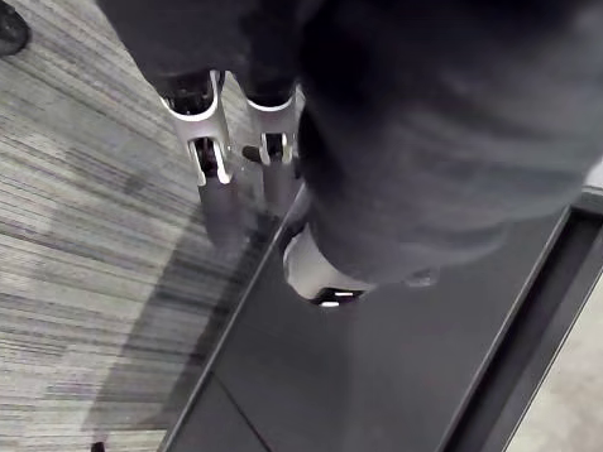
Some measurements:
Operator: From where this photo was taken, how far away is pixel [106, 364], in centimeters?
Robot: 74.0 centimeters.
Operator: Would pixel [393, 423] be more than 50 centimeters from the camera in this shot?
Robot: No.
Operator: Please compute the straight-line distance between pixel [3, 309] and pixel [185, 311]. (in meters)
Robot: 0.288 meters.
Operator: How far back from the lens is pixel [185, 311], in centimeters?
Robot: 80.0 centimeters.
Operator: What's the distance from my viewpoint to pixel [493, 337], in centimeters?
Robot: 30.0 centimeters.
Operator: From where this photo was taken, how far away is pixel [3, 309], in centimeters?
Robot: 61.4 centimeters.
